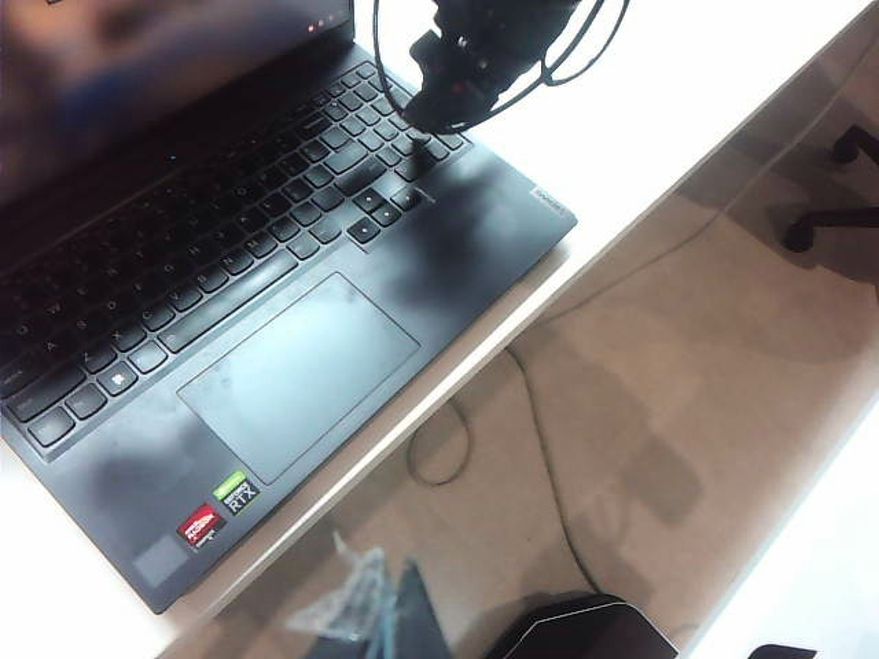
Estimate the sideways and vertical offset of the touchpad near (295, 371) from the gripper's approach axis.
0.084 meters to the left, then 0.119 meters down

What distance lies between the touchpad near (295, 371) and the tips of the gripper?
0.283 meters

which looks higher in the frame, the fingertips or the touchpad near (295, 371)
the touchpad near (295, 371)

